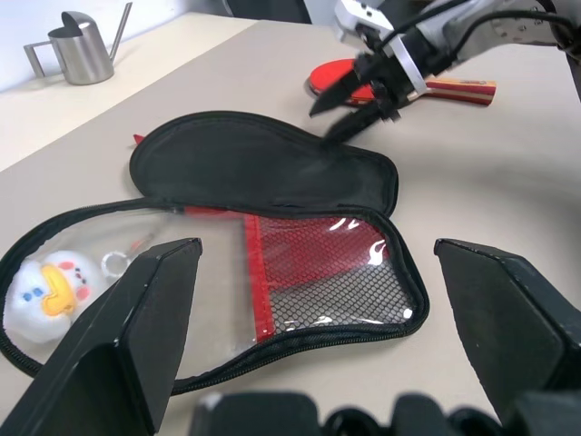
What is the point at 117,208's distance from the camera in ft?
1.092

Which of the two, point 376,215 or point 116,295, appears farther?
point 376,215

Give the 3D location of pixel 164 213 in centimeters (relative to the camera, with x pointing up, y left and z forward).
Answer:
(0.7, 12.3, 34.1)

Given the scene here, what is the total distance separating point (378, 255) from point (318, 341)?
0.297 ft

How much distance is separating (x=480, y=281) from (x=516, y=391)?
2.4cm

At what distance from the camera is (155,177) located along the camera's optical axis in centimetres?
36.1

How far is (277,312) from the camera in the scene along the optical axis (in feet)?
0.815

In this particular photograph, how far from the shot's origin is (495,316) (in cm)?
7.5

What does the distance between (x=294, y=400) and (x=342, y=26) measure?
34.7cm

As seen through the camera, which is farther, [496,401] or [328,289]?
[328,289]

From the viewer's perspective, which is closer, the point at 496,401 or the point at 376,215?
the point at 496,401

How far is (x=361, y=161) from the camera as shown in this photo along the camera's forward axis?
0.370 m

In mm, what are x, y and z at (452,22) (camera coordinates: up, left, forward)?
(173, -138, 304)

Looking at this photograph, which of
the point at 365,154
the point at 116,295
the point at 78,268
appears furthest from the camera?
the point at 365,154

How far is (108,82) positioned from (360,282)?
23.15 inches

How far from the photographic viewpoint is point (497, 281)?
0.247 ft

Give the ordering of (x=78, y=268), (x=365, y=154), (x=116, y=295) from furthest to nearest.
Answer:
(x=365, y=154) → (x=78, y=268) → (x=116, y=295)

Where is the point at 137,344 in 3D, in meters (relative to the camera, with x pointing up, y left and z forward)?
(-0.022, 0.027, 0.062)

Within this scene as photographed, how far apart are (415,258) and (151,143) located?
314 millimetres

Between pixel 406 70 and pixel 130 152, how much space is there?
0.329 meters

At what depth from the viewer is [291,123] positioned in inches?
18.34

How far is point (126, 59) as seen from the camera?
2.272ft

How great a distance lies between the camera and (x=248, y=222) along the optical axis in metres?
0.314
